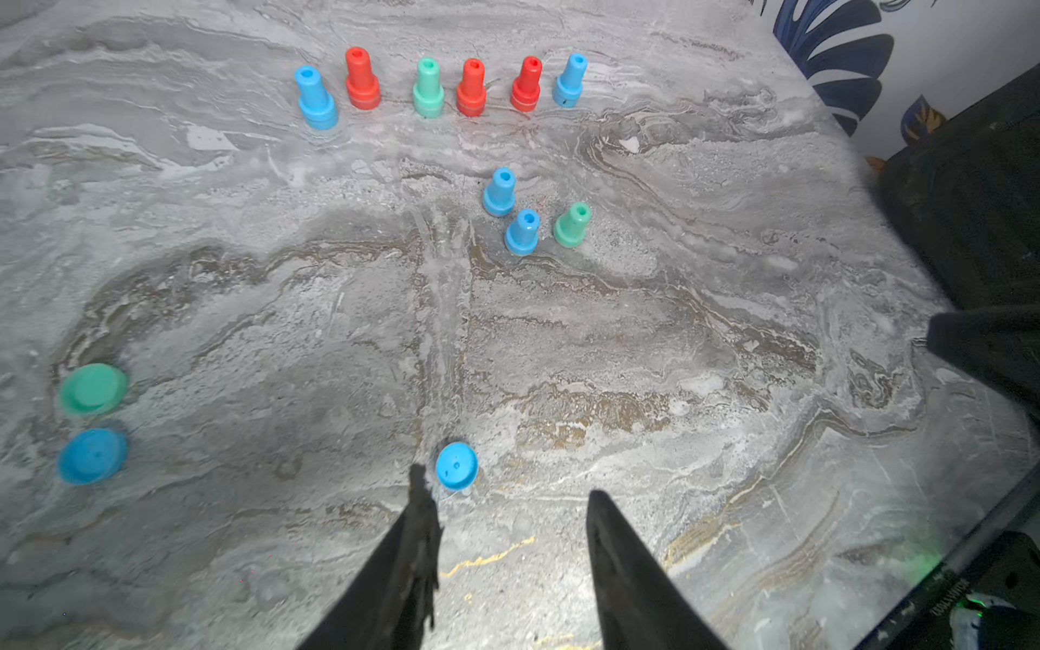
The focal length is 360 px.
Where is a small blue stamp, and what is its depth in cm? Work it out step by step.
Pixel: (456, 465)
Endpoints: (441, 451), (473, 483)
Size in the image = √((473 - 441)² + (483 - 451)²) = 45 px
Real size ≈ 2.7 cm
Depth = focal length · real size / size in the image = 360 · 2.7 / 45 = 21.6 cm
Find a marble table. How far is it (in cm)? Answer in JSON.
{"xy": [282, 293], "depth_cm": 24.4}
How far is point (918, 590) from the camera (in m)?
0.27
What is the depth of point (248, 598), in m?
0.19
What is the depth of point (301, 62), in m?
0.31
